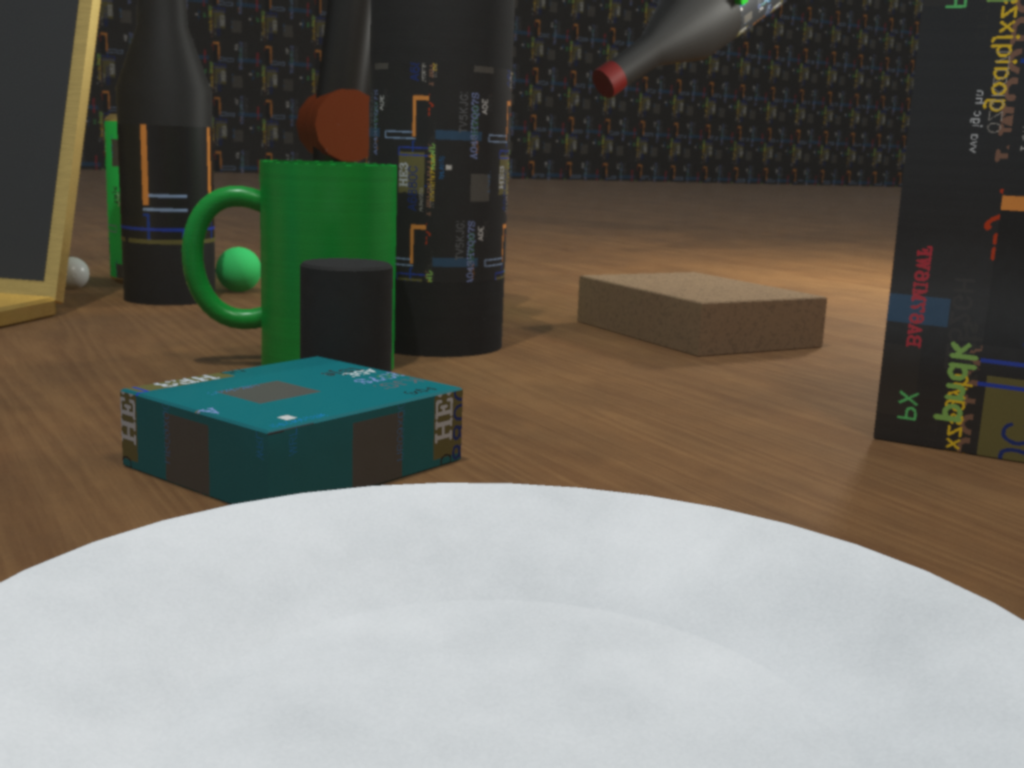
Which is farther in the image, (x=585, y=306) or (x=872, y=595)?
(x=585, y=306)

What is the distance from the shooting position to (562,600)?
265 mm

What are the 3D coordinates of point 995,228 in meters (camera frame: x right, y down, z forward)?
(0.181, -0.058, 0.409)

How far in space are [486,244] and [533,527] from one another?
0.311 meters

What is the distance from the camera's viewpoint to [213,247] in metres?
0.736

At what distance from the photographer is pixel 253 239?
1.188 m

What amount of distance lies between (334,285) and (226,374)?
5.9 centimetres

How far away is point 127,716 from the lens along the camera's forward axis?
7.91 inches

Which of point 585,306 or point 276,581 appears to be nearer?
point 276,581

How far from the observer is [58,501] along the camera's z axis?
0.334 m

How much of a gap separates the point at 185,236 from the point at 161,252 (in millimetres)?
204

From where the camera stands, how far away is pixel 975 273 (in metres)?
0.415

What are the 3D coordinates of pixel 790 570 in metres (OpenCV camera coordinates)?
(0.067, 0.045, 0.264)

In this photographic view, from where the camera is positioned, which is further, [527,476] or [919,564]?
[527,476]

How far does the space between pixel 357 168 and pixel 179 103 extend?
252 mm

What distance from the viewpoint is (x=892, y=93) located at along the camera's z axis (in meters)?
4.471

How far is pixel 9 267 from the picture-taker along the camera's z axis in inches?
26.02
